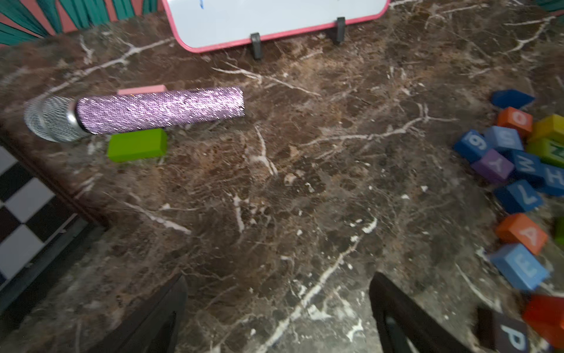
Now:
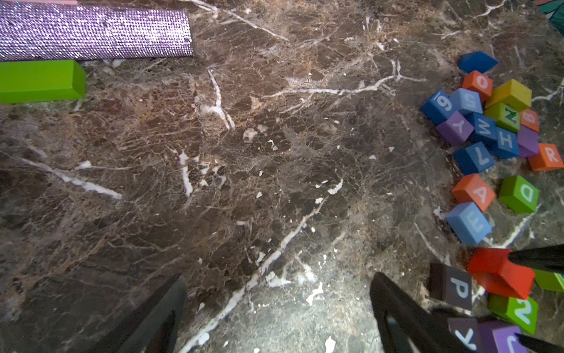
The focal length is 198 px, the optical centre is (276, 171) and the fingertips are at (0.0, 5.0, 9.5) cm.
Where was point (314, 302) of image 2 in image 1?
[354, 338]
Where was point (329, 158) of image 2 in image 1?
[361, 199]
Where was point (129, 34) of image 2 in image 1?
[200, 107]
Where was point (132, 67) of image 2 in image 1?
[199, 129]
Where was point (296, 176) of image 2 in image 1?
[332, 215]
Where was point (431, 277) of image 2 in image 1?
[479, 323]
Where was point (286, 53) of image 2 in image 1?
[319, 106]
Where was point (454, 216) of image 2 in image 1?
[500, 257]
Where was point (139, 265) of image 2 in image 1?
[203, 291]
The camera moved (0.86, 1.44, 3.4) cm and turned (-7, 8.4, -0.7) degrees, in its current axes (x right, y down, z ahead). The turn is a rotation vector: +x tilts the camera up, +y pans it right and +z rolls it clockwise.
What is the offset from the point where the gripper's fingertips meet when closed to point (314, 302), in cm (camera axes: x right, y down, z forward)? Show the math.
In image 1: (354, 338)
Lens distortion: small
Corrected for the turn = (354, 338) rotated by (7, -8.4, 0.7) degrees = (315, 295)
Disparity in y = 295 − 302 = -7 px, too small to triangulate
Depth by eye ≈ 16.8 cm
Right of the camera ≈ 3.2 cm
Down from the camera ≈ 10.4 cm
Offset = (right, down, depth) − fingertips = (3.2, 10.4, 16.8) − (0.0, 5.0, 9.5) = (3.2, 5.4, 7.3) cm
Would the fingertips close on that exact spot? no
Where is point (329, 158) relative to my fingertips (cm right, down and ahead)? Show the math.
In image 1: (361, 199)
Lens distortion: small, but non-square pixels can throw off triangulation
Depth by eye ≈ 20.9 cm
Right of the camera ≈ 5.5 cm
Down from the camera ≈ -1.2 cm
Offset = (right, down, depth) − fingertips = (5.5, -1.2, 20.9) − (0.0, 5.0, 9.5) = (5.5, -6.2, 11.4) cm
Would the fingertips close on that exact spot? no
